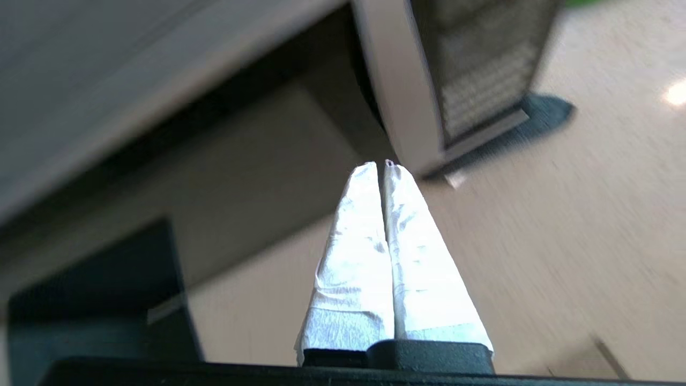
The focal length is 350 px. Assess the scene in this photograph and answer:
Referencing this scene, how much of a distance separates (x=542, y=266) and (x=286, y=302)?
0.274 meters

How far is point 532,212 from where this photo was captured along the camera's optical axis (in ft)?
1.146

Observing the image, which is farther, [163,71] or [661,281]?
[661,281]

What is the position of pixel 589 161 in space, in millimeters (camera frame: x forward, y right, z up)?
(346, 247, 33)

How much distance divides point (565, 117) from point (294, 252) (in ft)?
1.080

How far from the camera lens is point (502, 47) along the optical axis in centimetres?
21.7

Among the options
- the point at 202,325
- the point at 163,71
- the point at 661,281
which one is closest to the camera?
the point at 163,71

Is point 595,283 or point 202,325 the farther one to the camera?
point 202,325

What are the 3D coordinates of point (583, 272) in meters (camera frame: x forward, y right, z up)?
(0.324, 0.227, -0.075)

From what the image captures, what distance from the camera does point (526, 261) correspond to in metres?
0.340

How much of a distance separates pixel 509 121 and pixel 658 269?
0.619ft

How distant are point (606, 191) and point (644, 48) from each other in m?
0.162

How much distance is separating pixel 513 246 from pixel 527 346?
0.094 metres

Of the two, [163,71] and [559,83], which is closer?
[163,71]

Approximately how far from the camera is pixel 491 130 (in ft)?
1.069

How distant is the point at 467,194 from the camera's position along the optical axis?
14.61 inches

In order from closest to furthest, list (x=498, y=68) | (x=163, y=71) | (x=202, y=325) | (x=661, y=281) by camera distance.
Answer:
(x=163, y=71) < (x=498, y=68) < (x=661, y=281) < (x=202, y=325)

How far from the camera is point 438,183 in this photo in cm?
38.3

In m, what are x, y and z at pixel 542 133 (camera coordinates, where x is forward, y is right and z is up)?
(0.352, 0.203, 0.062)

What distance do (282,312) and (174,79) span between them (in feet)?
1.010

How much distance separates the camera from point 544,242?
13.37 inches

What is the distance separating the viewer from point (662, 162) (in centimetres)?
32.8

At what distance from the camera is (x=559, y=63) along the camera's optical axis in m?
0.377
